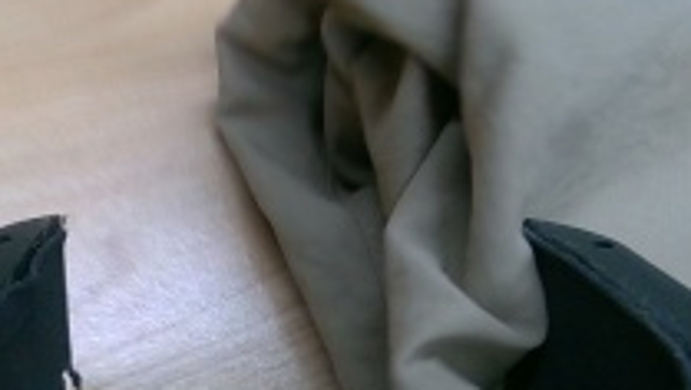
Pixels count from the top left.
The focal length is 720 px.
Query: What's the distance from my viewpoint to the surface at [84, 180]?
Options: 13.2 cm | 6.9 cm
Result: 13.2 cm
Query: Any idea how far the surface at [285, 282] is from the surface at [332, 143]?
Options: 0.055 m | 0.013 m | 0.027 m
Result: 0.027 m
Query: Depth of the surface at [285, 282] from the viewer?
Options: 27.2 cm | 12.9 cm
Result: 12.9 cm
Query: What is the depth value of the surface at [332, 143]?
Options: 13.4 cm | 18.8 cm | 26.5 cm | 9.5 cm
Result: 13.4 cm
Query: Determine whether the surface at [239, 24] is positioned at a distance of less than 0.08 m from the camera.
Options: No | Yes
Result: No
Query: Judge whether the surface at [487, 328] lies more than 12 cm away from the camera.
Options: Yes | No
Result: No
